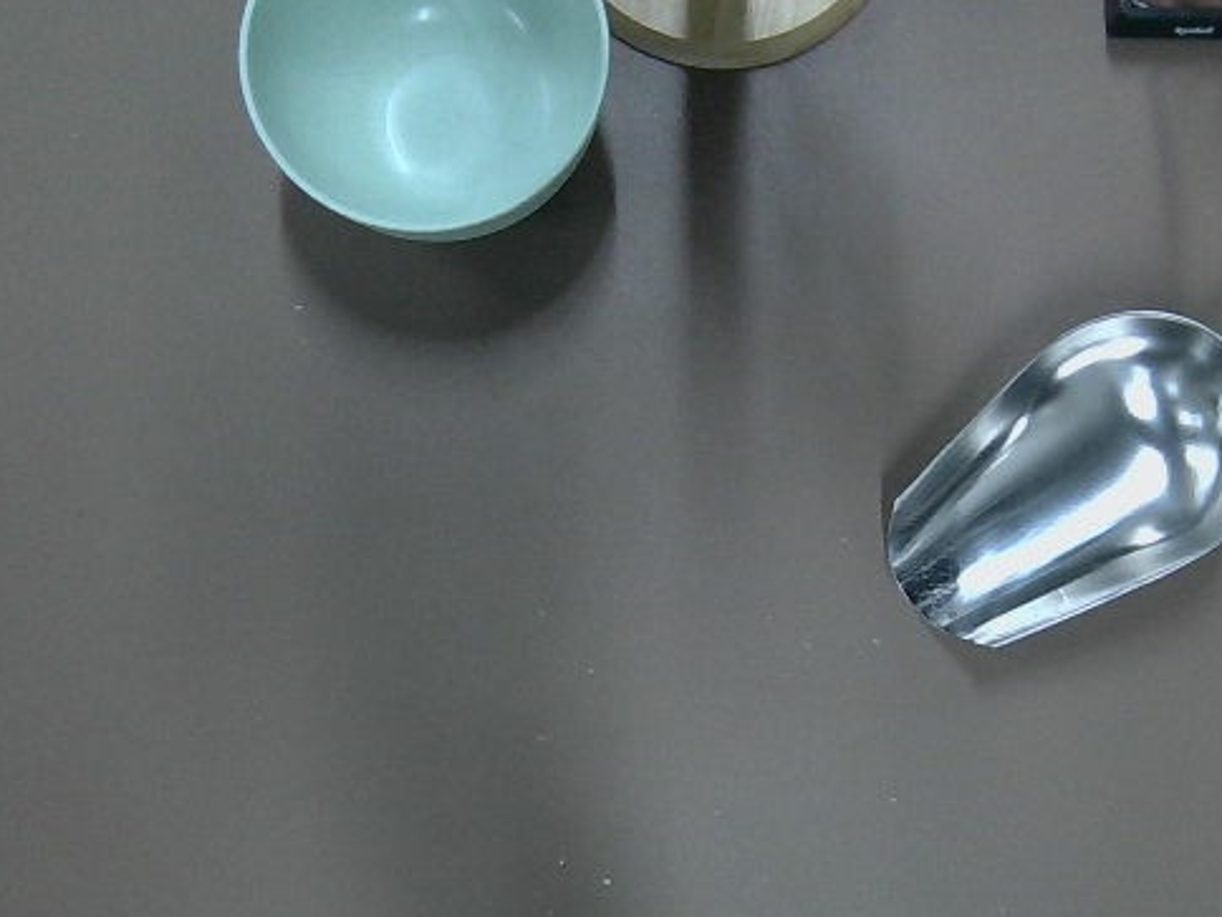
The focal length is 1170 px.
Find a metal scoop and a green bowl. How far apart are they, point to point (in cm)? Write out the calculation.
Metal scoop: at (1114, 461), depth ≈ 44.6 cm
Green bowl: at (430, 117), depth ≈ 47.2 cm
Offset in the image plane ≈ 30.3 cm
Depth offset = 47.2 - 44.6 = 2.6 cm
Straight-line distance = sqrt(offset in the image plane^2 + depth offset^2) = sqrt(30.3^2 + 2.6^2) = 30.4 cm
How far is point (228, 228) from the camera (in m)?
0.476
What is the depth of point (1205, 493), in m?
0.441
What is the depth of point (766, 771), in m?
0.466
